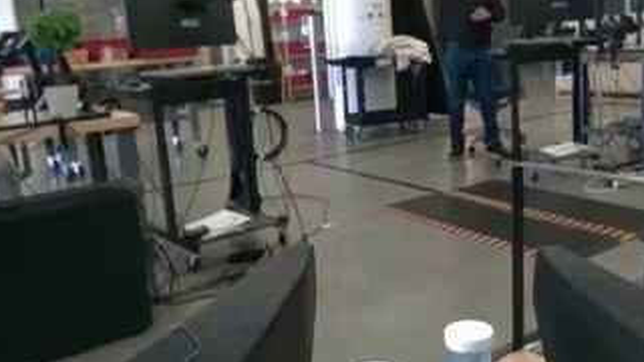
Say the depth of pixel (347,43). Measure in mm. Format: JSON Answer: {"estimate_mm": 4226}
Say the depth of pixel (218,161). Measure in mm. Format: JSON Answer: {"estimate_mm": 3844}
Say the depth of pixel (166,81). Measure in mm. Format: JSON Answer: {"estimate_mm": 2626}
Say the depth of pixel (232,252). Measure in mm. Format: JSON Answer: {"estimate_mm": 3050}
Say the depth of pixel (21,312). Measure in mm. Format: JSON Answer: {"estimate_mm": 2239}
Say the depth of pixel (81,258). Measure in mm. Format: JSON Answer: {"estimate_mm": 2327}
